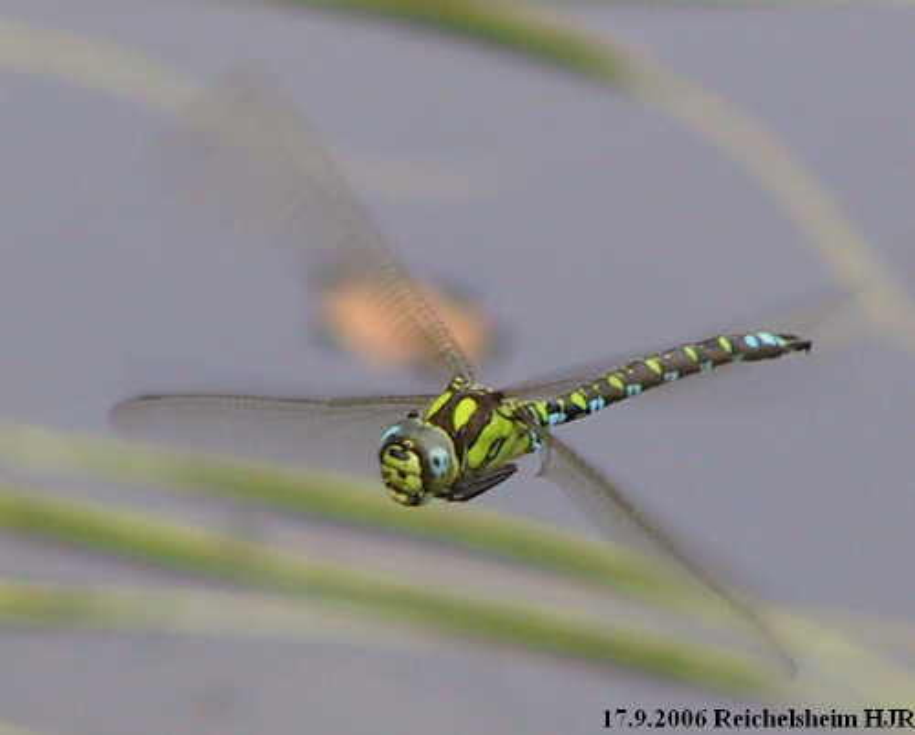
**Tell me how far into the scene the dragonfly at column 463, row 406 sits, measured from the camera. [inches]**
Close to 9.2 inches.

